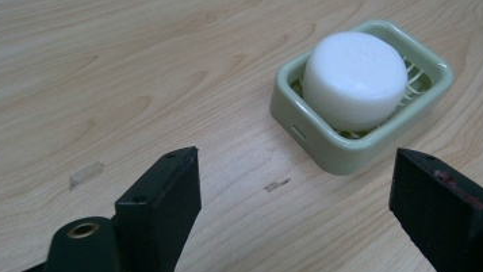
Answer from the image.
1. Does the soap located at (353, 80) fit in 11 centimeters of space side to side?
Yep
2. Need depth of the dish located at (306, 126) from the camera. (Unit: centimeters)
It's about 19.4 centimeters away.
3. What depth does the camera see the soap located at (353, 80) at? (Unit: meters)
Approximately 0.179 meters.
